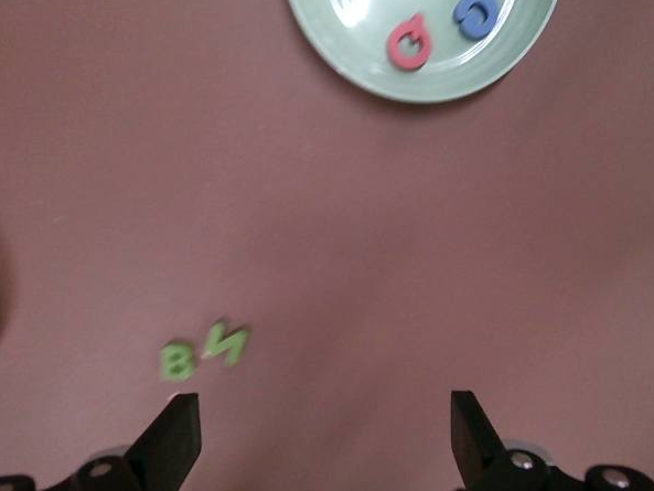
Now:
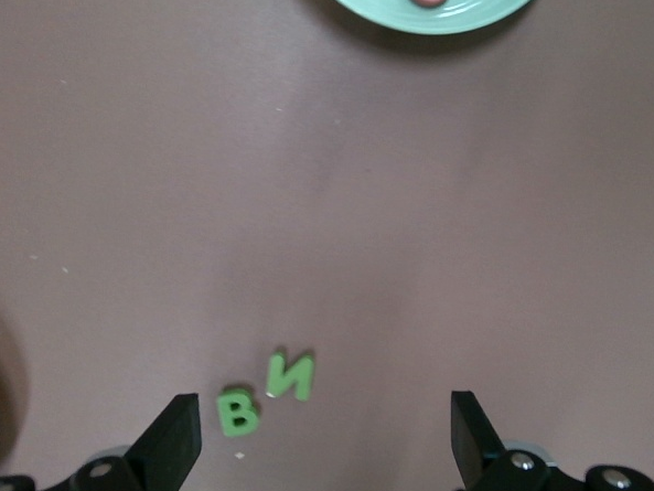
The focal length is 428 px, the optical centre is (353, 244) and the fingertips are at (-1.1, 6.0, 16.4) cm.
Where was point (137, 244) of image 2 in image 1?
[123, 209]
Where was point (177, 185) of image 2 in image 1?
[165, 170]
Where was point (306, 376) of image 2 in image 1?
[239, 345]
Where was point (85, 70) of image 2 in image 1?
[104, 61]
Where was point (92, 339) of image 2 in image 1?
[72, 277]
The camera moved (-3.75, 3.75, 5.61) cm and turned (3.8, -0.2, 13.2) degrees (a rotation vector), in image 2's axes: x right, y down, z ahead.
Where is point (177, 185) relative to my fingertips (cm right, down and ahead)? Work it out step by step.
Match in image 1: (165, 170)
Lens distortion: small
Without the rotation = (165, 170) rotated by (-3.8, 0.2, -13.2) degrees = (159, 243)
Shift in y = 243 − 185 = 58 px
Pixels from centre = 243 − 244 = -1 px
Depth = (focal length × move down − pixels from centre × move ahead) / shift = (428 × 3.75 − (-1) × 5.61) / 58 = (1605 − (-5.61)) / 58 = 1610.61 / 58 = 27.8 cm
Right of the camera = (x − centre x) × depth / focal length = (177 − 353) × 27.8 / 428 = -11.4 cm
Down from the camera = (y − centre y) × depth / focal length = (185 − 244) × 27.8 / 428 = -3.8 cm
Offset = (right, down, depth) − fingertips = (-11.4, -3.8, 27.8) − (-1.1, 6.0, 16.4) = (-10.3, -9.8, 11.4) cm
Is that point where the fingertips would close? no
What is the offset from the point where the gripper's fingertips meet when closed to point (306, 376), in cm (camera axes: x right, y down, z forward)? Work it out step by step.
Match in image 1: (239, 345)
Lens distortion: small
Without the rotation = (239, 345) rotated by (-3.8, 0.2, -13.2) degrees = (268, 399)
Shift in x = 268 − 306 = -38 px
Pixels from centre = 268 − 353 = -85 px
Depth = (focal length × move right − pixels from centre × move ahead) / shift = (428 × (-3.75) − (-85) × 5.61) / (-38) = (-1605 − (-476.85)) / (-38) = -1128.15 / (-38) = 29.7 cm
Right of the camera = (x − centre x) × depth / focal length = (306 − 353) × 29.7 / 428 = -3.3 cm
Down from the camera = (y − centre y) × depth / focal length = (376 − 244) × 29.7 / 428 = 9.2 cm
Offset = (right, down, depth) − fingertips = (-3.3, 9.2, 29.7) − (-1.1, 6.0, 16.4) = (-2.2, 3.2, 13.3) cm
Is that point where the fingertips would close? no
